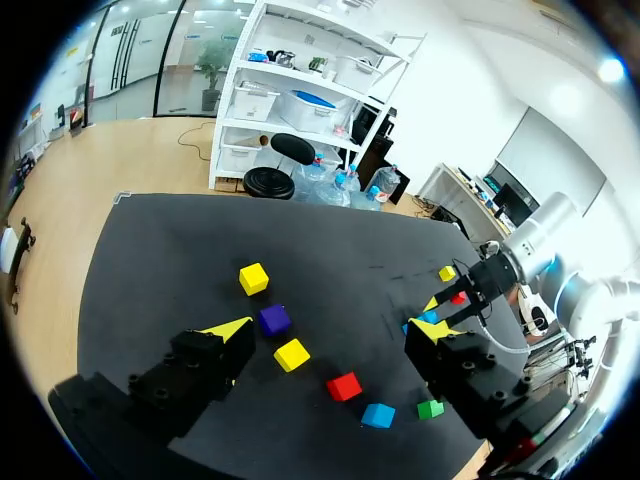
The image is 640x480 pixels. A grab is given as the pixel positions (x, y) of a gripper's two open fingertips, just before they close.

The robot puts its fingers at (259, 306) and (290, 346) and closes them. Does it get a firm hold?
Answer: No

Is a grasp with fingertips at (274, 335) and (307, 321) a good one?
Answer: No

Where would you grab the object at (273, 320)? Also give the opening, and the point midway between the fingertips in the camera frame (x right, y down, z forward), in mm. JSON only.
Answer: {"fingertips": [[248, 332], [295, 316]], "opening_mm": 72, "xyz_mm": [-76, 107, 259]}

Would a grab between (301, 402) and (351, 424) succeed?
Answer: No

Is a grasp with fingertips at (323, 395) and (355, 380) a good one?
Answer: Yes

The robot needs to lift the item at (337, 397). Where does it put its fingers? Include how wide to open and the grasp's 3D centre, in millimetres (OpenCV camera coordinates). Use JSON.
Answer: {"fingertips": [[314, 376], [362, 398]], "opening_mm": 76, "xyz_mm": [13, 189, 230]}

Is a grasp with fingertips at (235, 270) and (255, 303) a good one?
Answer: Yes

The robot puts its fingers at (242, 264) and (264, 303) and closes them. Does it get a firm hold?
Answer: Yes

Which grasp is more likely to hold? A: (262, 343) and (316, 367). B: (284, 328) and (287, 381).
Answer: A

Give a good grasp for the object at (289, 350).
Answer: [[273, 368], [304, 346]]

